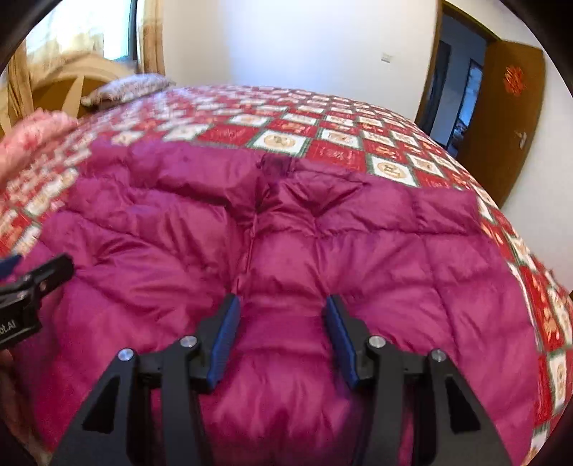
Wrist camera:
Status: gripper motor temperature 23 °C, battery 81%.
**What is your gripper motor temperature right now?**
My gripper motor temperature is 23 °C.

**I'd like to know the distance between the magenta jacket near (287, 251) and the point at (265, 148). Reply in plain English.**
approx 0.239 m

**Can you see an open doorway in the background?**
Yes, at the back right

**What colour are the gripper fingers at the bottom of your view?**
Black

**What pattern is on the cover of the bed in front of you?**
Checked squares with floral motifs

